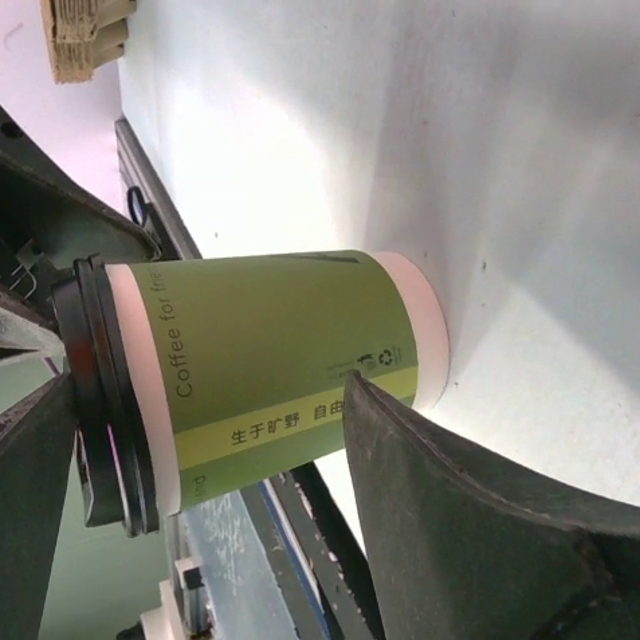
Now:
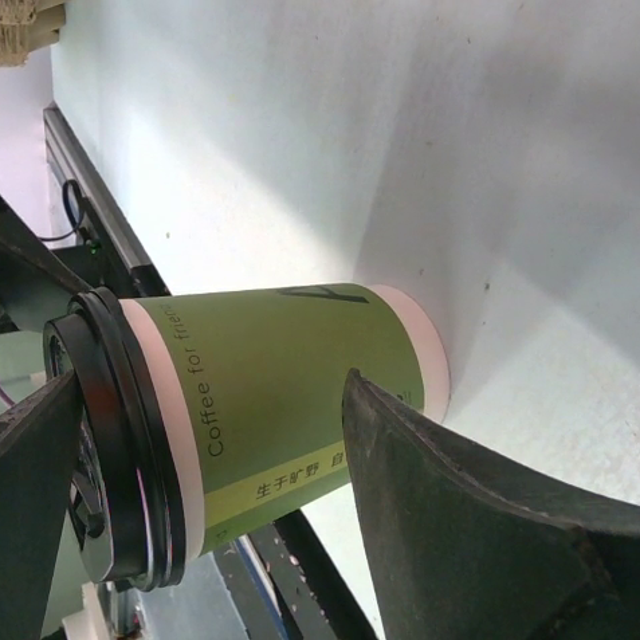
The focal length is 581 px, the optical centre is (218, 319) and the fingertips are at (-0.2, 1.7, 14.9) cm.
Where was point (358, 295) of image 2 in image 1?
[351, 257]
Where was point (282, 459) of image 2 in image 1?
[259, 408]
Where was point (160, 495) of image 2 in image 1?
[129, 446]
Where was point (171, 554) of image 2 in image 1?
[143, 498]
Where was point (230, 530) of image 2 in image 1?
[208, 477]
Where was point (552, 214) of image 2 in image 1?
[537, 184]
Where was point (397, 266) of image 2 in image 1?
[400, 244]
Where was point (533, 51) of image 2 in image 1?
[511, 17]
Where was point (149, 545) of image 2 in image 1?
[122, 490]
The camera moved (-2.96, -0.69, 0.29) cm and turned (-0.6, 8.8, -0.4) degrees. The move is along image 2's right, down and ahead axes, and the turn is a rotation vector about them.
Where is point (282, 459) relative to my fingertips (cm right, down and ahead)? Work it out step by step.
Same point in image 1: (259, 408)
Lens distortion: small
Without the rotation = (259, 408) rotated by (0.6, -8.8, 0.4) degrees = (169, 402)
Disparity in x = 169 - 282 = -113 px
Pixels from centre = 169 - 218 = -49 px
Depth = (focal length * move right - pixels from centre * move ahead) / disparity = (581 * (-2.96) - (-49) * 0.29) / (-113) = (-1719.76 - (-14.21)) / (-113) = -1705.55 / (-113) = 15.1 cm
Right of the camera = (x - centre x) * depth / focal length = (282 - 218) * 15.1 / 581 = 1.7 cm
Down from the camera = (y - centre y) * depth / focal length = (459 - 319) * 15.1 / 581 = 3.6 cm
From the fingertips = (right, down, depth) - fingertips = (1.7, 3.6, 15.1) - (-0.2, 1.7, 14.9) = (1.9, 1.9, 0.2) cm
Would closing now pinch that exact spot? maybe
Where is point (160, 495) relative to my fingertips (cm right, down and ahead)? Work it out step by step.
Same point in image 1: (129, 446)
Lens distortion: small
Without the rotation = (129, 446) rotated by (0.6, -8.8, 0.4) degrees = (34, 443)
Disparity in x = 34 - 160 = -126 px
Pixels from centre = 34 - 218 = -184 px
Depth = (focal length * move right - pixels from centre * move ahead) / disparity = (581 * (-2.96) - (-184) * 0.29) / (-126) = (-1719.76 - (-53.36)) / (-126) = -1666.4 / (-126) = 13.2 cm
Right of the camera = (x - centre x) * depth / focal length = (160 - 218) * 13.2 / 581 = -1.3 cm
Down from the camera = (y - centre y) * depth / focal length = (495 - 319) * 13.2 / 581 = 4.0 cm
From the fingertips = (right, down, depth) - fingertips = (-1.3, 4.0, 13.2) - (-0.2, 1.7, 14.9) = (-1.1, 2.3, -1.7) cm
Would closing now pinch that exact spot? maybe
